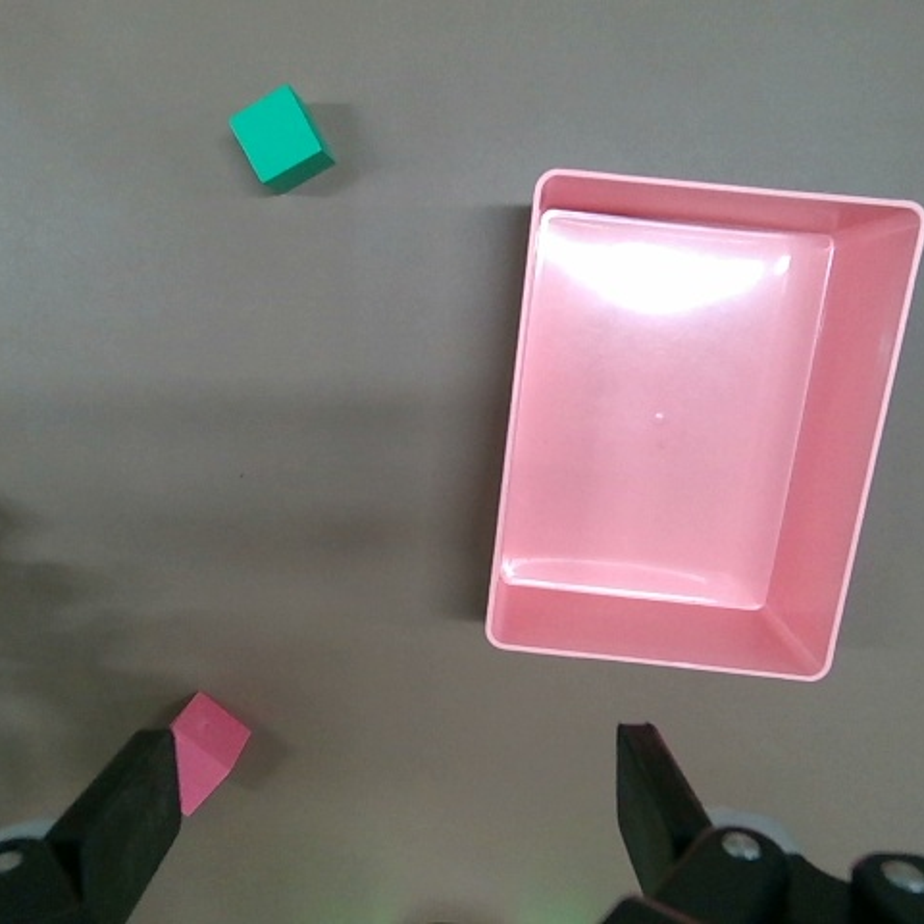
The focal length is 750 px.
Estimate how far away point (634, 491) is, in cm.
59.9
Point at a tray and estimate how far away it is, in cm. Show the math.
Position in the image: (867, 462)
Edge pixels: (679, 667), (732, 187)
Size in the image = sqrt((732 - 679)^2 + (667 - 187)^2) = 483 px
Real size: about 32.9 cm
Depth = focal length * real size / size in the image = 750 * 32.9 / 483 = 51.1 cm
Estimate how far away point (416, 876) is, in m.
0.691
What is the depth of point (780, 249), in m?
0.551
